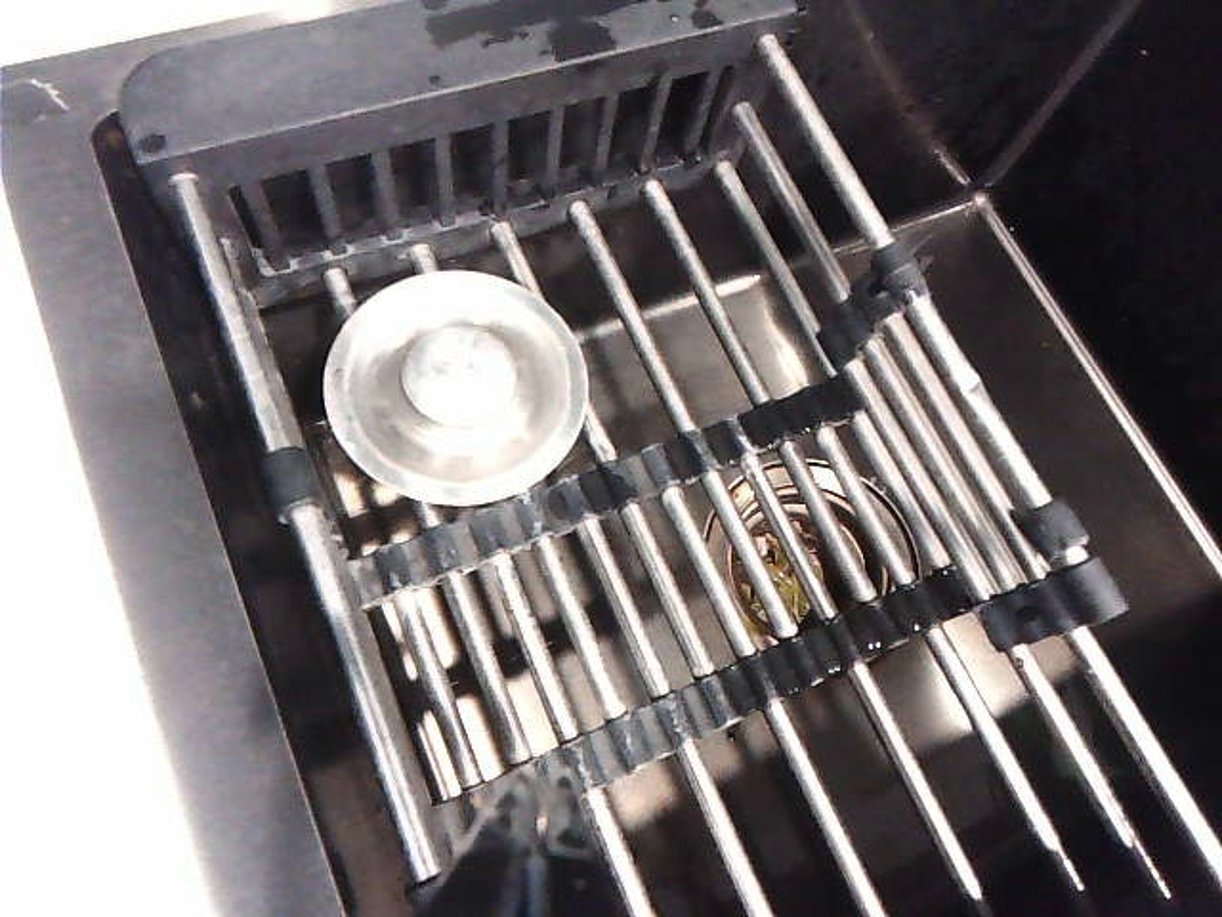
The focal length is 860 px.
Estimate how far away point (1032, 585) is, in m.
0.262
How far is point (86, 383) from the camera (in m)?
0.214
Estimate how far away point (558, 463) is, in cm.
30.0
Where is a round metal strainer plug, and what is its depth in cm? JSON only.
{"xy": [455, 386], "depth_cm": 28.4}
